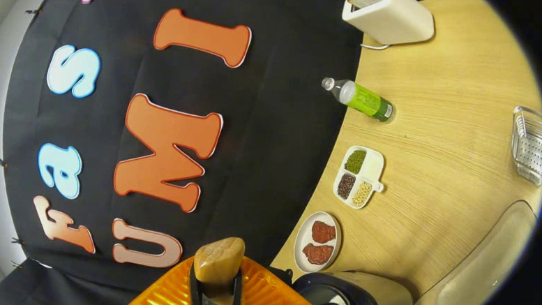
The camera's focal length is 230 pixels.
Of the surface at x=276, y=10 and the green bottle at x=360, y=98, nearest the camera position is the green bottle at x=360, y=98.
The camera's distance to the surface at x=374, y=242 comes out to 0.45 m.
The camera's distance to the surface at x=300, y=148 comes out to 0.76 m.
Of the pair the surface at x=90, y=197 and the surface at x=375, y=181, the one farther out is the surface at x=90, y=197.
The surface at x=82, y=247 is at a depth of 0.65 m.
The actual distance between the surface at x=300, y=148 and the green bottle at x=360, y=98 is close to 0.33 m.
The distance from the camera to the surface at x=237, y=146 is 0.70 m.
